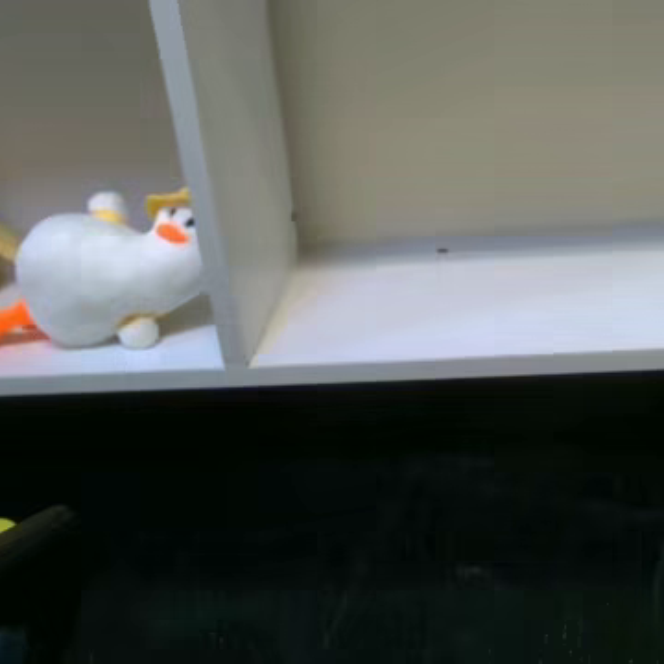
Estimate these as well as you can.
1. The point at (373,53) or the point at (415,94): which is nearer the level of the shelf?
The point at (415,94).
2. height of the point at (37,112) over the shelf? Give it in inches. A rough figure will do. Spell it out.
Five inches.
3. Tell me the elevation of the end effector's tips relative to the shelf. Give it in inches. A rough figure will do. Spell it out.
Three inches.
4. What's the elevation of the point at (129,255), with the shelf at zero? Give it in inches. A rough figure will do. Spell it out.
Two inches.
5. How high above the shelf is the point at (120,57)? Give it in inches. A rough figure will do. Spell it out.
Six inches.
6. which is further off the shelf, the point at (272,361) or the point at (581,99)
The point at (581,99).
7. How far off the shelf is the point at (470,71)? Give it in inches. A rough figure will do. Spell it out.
Five inches.
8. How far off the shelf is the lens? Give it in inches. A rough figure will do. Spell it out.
Six inches.
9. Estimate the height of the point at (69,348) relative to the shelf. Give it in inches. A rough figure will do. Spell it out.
Zero inches.
